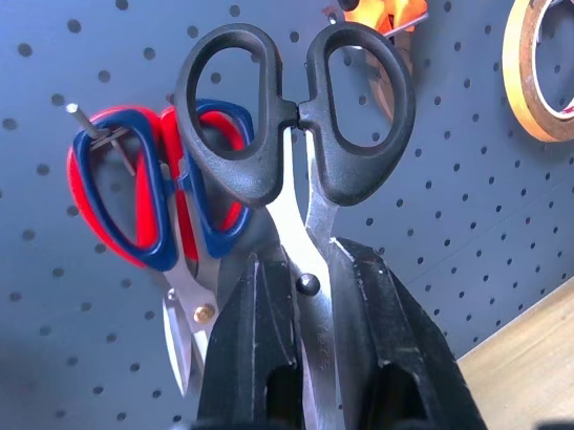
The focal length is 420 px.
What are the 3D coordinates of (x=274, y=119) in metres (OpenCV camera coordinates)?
(-0.003, -0.024, 0.106)

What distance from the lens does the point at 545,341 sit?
0.32 m

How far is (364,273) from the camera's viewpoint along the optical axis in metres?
0.08

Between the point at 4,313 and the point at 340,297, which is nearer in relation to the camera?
the point at 340,297

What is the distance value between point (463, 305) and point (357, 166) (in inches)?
10.34

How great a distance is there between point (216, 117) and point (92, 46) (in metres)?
0.07

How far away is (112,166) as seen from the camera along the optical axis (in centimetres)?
20.6

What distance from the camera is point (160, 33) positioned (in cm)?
20.0

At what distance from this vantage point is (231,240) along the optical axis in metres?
0.21

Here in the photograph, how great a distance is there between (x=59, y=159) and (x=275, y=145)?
5.69 inches

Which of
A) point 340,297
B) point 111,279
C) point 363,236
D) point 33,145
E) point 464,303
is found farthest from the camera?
point 464,303

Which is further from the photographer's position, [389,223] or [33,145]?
[389,223]

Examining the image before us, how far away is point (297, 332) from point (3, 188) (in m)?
0.19

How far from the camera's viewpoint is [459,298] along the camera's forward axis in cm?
32.0

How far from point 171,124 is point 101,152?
0.04m

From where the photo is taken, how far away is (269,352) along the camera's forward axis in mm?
64

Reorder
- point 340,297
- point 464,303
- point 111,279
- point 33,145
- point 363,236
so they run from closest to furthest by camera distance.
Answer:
point 340,297 → point 33,145 → point 111,279 → point 363,236 → point 464,303

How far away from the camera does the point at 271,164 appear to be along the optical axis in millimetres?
103

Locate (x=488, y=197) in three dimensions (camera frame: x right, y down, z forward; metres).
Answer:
(0.144, -0.012, 0.301)

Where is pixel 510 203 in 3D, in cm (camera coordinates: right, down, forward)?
(16.6, -0.8, 31.1)

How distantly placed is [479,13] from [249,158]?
22.9 cm

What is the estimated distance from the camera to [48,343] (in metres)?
0.22
